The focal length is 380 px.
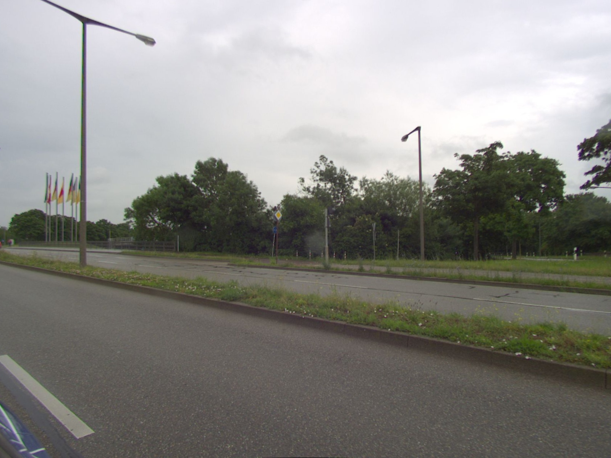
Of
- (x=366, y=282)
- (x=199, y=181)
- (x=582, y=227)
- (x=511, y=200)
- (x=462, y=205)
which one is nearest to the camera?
(x=366, y=282)

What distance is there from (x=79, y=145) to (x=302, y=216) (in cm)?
2227

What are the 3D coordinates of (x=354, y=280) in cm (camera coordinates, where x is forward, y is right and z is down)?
(1365, 177, 180)

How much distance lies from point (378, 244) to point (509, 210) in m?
12.3

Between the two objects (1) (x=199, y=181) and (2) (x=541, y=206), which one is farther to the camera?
(2) (x=541, y=206)

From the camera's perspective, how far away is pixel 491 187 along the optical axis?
100ft

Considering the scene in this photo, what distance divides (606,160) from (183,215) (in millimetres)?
39618

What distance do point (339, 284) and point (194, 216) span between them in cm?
2821

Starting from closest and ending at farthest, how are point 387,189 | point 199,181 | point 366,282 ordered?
1. point 366,282
2. point 199,181
3. point 387,189

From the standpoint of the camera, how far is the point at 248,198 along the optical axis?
121 ft

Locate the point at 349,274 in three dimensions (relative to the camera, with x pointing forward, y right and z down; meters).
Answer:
(16.42, 1.92, 1.90)

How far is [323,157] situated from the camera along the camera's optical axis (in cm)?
5249

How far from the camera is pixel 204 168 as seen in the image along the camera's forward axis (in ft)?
130

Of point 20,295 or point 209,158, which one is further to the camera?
point 209,158

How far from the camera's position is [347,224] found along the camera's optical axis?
39213mm

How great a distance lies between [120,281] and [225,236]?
27.2 metres

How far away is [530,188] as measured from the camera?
154 feet

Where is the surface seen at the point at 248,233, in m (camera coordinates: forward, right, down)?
(37.82, -5.64, 0.37)

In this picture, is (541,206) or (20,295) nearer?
(20,295)

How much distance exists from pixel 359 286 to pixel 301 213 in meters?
23.6

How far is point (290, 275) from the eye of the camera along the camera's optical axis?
15.2 metres

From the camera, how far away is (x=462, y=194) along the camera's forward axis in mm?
30651

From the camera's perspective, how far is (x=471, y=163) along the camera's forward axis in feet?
113
